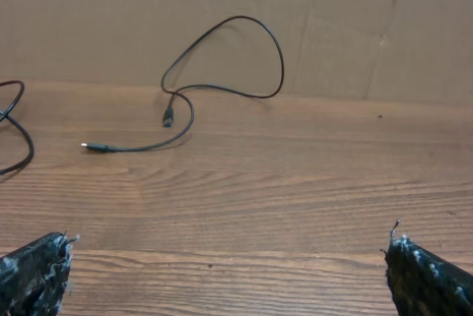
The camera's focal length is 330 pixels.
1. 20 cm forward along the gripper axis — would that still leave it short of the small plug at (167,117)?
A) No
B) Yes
B)
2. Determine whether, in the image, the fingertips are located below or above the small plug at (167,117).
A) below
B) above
A)
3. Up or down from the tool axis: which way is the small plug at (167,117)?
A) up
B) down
B)
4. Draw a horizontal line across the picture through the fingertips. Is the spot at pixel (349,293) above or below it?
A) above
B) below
B)
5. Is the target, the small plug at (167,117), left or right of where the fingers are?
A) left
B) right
A)
